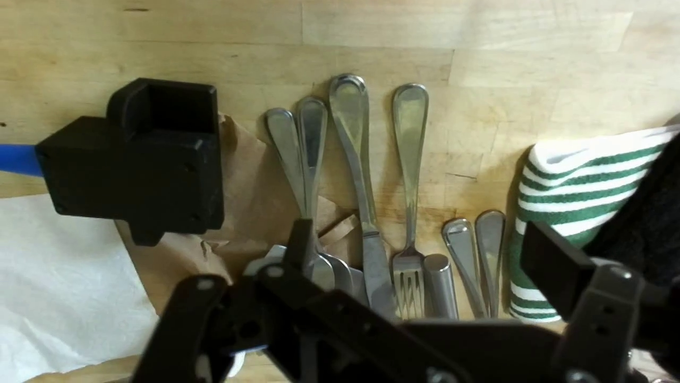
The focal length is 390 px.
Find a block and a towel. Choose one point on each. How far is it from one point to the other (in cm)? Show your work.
Block: pixel (130, 164), depth ~ 21.0 cm
Towel: pixel (574, 197), depth ~ 27.5 cm
Gap in the image plane ~ 27.7 cm
Depth gap = 27.5 - 21.0 = 6.5 cm
Straight-line distance = sqrt(gap in the image plane**2 + depth gap**2) = sqrt(27.7**2 + 6.5**2) = 28.5 cm
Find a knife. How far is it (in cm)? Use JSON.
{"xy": [365, 197], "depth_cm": 27.8}
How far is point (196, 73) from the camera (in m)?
0.230
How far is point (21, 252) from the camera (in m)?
0.285
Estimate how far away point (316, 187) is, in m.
0.269
